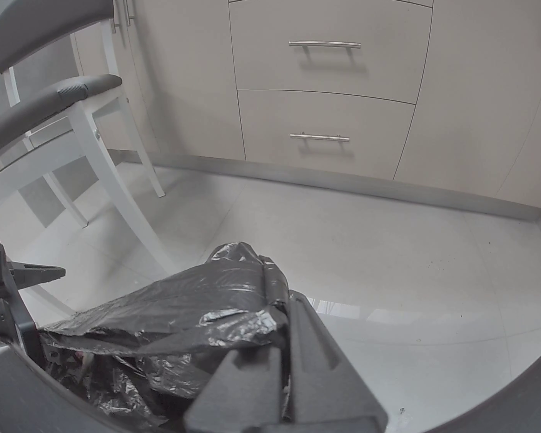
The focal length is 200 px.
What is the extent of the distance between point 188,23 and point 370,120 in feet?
1.75

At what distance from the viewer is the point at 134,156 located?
887 millimetres

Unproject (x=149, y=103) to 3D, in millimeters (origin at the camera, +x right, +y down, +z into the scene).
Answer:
(-424, -375, 562)

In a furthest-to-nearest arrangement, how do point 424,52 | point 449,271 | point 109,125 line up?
point 109,125 > point 449,271 > point 424,52

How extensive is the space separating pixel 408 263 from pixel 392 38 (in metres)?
0.53

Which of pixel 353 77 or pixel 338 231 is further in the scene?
pixel 338 231

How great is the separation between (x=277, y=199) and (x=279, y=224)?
110mm

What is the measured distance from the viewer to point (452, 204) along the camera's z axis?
542mm

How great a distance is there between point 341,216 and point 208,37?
0.62m

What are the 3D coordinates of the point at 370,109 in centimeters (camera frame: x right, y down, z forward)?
(23.6, -24.6, 39.6)

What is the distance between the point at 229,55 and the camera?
39.5 cm

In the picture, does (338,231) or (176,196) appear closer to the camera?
(338,231)

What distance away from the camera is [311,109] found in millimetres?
444

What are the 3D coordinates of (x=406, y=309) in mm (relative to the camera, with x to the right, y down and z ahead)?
(296, 214, 372)

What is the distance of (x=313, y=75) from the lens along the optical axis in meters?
0.38

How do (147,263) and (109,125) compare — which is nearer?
(147,263)

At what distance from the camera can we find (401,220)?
0.55m

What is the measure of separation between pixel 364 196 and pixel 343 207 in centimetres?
10.0

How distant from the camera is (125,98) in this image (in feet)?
1.40

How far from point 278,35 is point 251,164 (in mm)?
431

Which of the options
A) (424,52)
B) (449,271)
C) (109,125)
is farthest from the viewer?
(109,125)

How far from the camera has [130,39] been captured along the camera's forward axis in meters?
0.40

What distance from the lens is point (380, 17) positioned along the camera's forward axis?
0.798 feet
